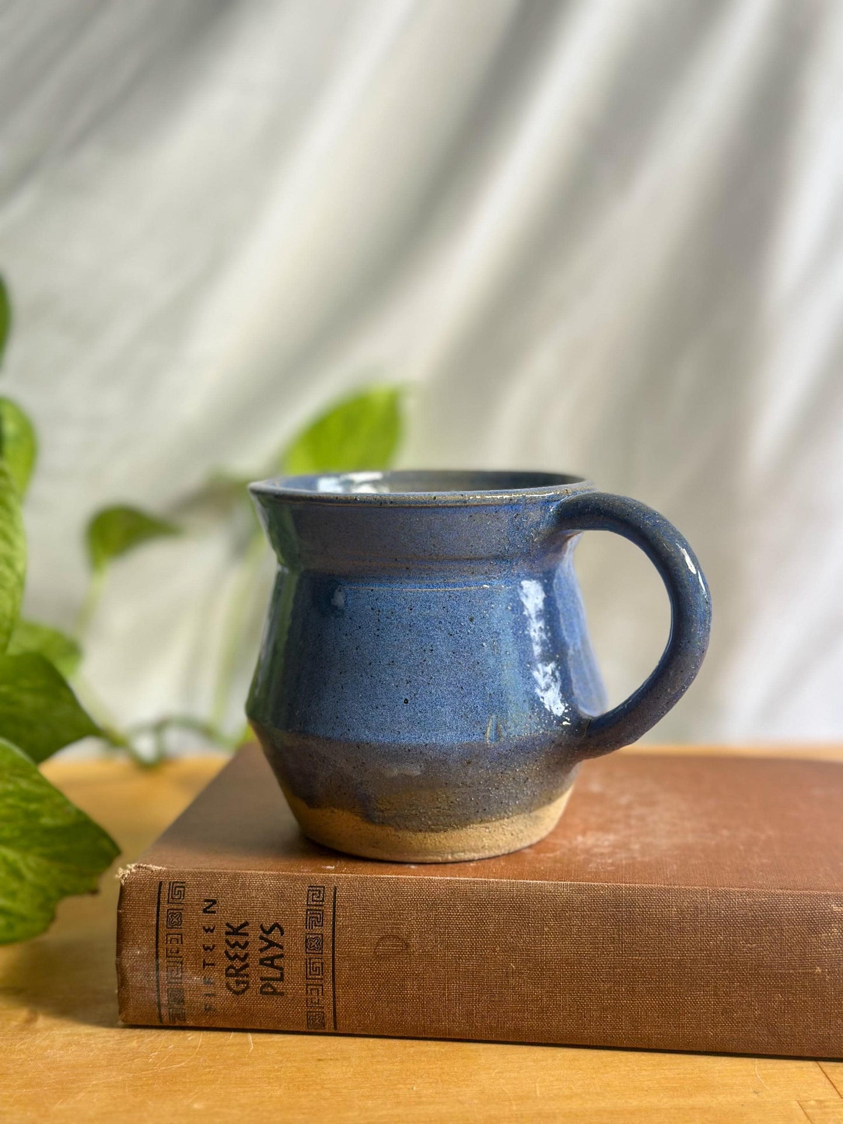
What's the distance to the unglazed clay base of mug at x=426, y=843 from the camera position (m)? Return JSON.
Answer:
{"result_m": 0.428}
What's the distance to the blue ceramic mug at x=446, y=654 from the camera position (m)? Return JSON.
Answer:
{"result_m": 0.423}
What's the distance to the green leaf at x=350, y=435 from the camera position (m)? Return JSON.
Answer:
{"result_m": 0.617}
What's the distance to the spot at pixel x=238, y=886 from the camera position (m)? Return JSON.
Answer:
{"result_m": 0.422}
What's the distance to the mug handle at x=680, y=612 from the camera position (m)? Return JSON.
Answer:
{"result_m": 0.417}
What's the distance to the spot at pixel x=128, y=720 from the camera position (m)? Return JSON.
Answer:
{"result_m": 0.658}
